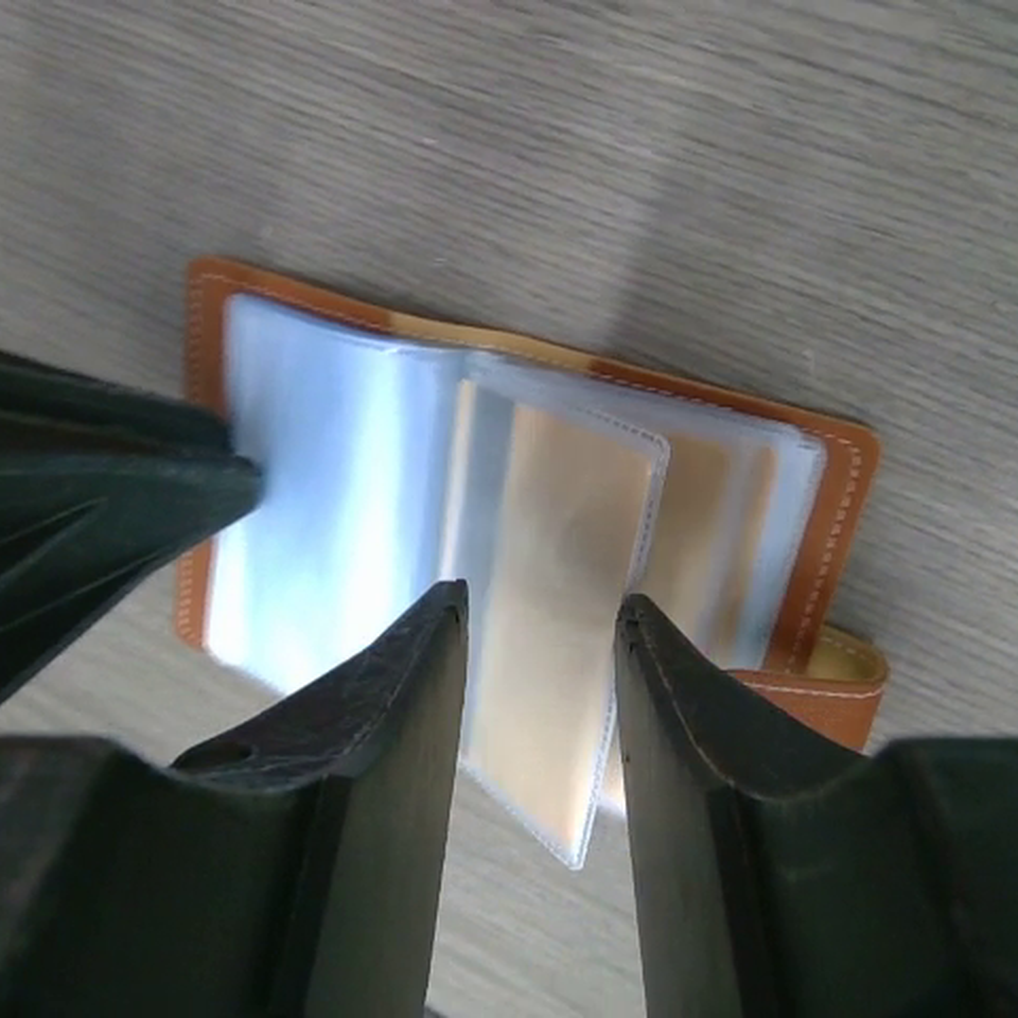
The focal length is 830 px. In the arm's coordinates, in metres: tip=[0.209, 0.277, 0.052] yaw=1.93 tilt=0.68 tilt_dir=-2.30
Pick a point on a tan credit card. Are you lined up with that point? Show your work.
Tan credit card: pixel (560, 552)
Spot straight below the gripper: (558, 586)
Error right in the image ≈ -0.001 m
Error up in the image ≈ 0.007 m
Image right, in the arm's axes = (cos(yaw), sin(yaw)) = (cos(1.93), sin(1.93)) = (-0.352, 0.936)
Image up, in the arm's axes = (-sin(yaw), cos(yaw)) = (-0.936, -0.352)
Move = error right * image right + error up * image up = -0.001 * (-0.352, 0.936) + 0.007 * (-0.936, -0.352) = (-0.006, -0.003) m
Goal = tip + move = (0.209, 0.277) + (-0.006, -0.003) = (0.203, 0.274) m
Distance to move = sqrt((-0.006)^2 + (-0.003)^2) = 0.007 m
Lined up (within 0.02 m)? 0.007 < 0.02, so yes
